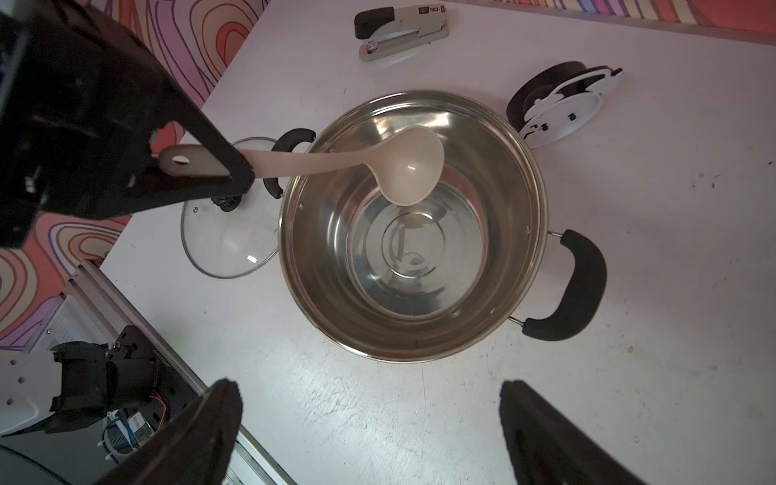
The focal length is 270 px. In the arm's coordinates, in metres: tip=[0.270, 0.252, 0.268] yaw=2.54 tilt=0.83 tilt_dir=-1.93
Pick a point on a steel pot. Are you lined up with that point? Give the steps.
Steel pot: pixel (405, 281)
Going straight down, the gripper lands at: (419, 365)
Offset right in the image ≈ -0.028 m
Offset up in the image ≈ 0.090 m
Image right, in the arm's axes = (cos(yaw), sin(yaw)) = (cos(2.54), sin(2.54)) = (-0.824, 0.566)
Image up, in the arm's axes = (-sin(yaw), cos(yaw)) = (-0.566, -0.824)
Move = offset right × image right + offset up × image up = -0.028 × (-0.824, 0.566) + 0.090 × (-0.566, -0.824) = (-0.028, -0.090) m
New position = tip + move = (0.270, 0.252) + (-0.028, -0.090) = (0.242, 0.162) m
Distance to move = √((-0.028)² + (-0.090)²) = 0.094 m
Lined up (within 0.02 m)? 0.094 ≥ 0.02, so no
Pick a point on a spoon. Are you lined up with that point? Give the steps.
Spoon: pixel (405, 160)
Going straight down, the gripper lands at: (419, 365)
Offset right in the image ≈ -0.012 m
Offset up in the image ≈ 0.211 m
Image right, in the arm's axes = (cos(yaw), sin(yaw)) = (cos(2.54), sin(2.54)) = (-0.824, 0.566)
Image up, in the arm's axes = (-sin(yaw), cos(yaw)) = (-0.566, -0.824)
Move = offset right × image right + offset up × image up = -0.012 × (-0.824, 0.566) + 0.211 × (-0.566, -0.824) = (-0.110, -0.181) m
New position = tip + move = (0.270, 0.252) + (-0.110, -0.181) = (0.160, 0.071) m
Distance to move = √((-0.110)² + (-0.181)²) = 0.212 m
Lined up (within 0.02 m)? 0.212 ≥ 0.02, so no
